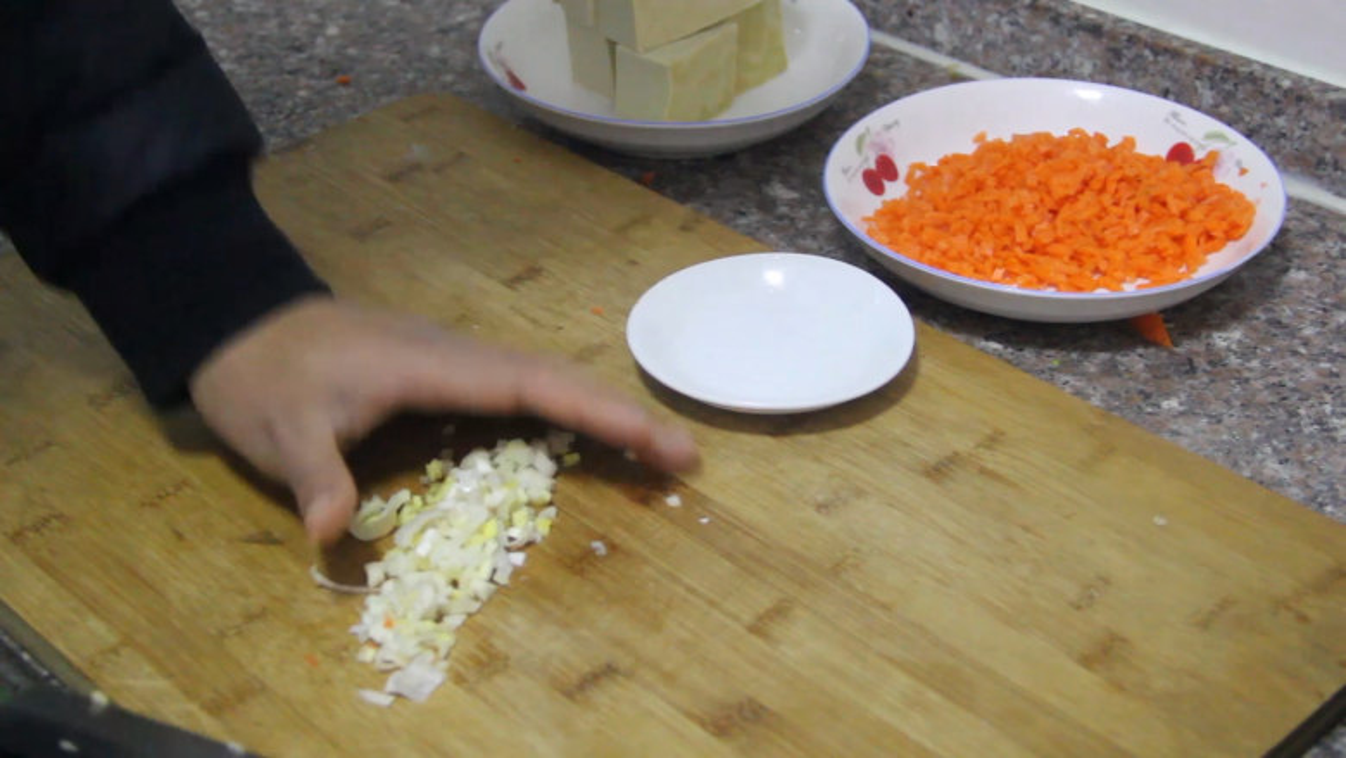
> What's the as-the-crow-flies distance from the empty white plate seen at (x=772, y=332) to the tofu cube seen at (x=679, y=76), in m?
0.150 meters.
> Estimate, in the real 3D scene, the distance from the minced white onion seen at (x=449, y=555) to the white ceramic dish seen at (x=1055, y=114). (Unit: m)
0.378 meters.
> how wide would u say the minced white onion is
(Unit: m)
0.056 meters.
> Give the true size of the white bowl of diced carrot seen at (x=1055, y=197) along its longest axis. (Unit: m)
0.196 meters.
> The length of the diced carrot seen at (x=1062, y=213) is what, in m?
0.163 meters.
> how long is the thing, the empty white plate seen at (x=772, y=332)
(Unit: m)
0.116 meters.
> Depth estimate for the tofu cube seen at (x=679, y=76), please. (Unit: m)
0.930 meters.
